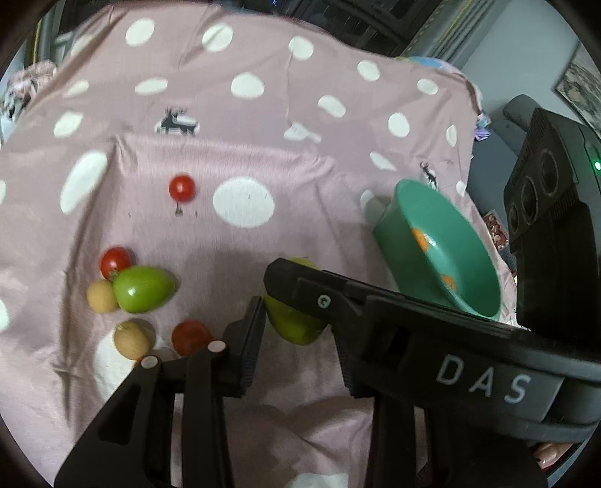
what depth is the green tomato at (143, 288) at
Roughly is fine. about 12 cm
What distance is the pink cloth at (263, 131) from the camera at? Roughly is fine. about 32 cm
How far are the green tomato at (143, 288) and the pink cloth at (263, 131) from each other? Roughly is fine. about 28 cm
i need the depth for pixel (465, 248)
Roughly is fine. about 29 cm
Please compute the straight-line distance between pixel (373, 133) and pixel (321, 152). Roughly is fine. about 28 cm
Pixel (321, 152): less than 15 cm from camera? no
